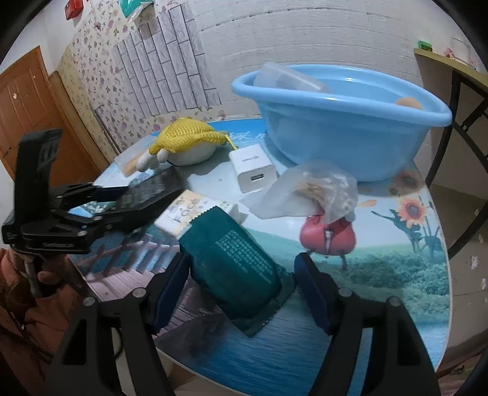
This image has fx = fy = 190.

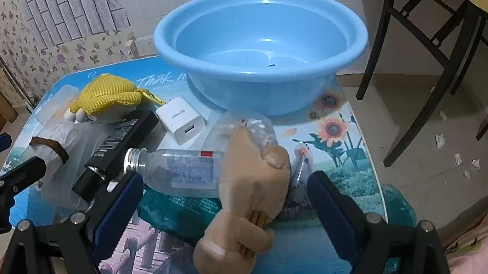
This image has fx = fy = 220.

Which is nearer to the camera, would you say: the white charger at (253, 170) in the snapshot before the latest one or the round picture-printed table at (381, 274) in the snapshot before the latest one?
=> The round picture-printed table
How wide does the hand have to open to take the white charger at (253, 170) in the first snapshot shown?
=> 0.034 m
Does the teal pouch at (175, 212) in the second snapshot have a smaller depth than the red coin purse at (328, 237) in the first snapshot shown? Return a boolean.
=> False
